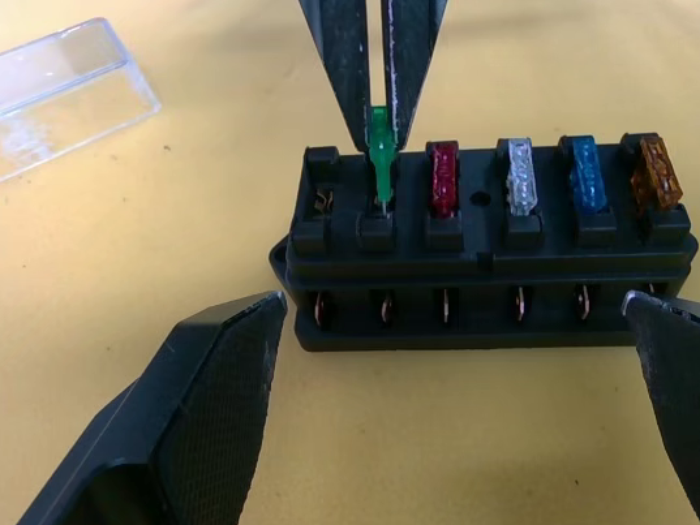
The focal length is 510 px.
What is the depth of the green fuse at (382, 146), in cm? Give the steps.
Physical size ≈ 2.4 cm
Edges: (382, 106), (382, 209)
Apparent size = 209 - 106 = 103 px
Distance = focal length × physical size / apparent size = 510 × 2.4 / 103 = 11.9 cm
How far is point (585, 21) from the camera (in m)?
0.22
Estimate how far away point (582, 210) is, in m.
0.12
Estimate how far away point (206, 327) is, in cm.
7.5
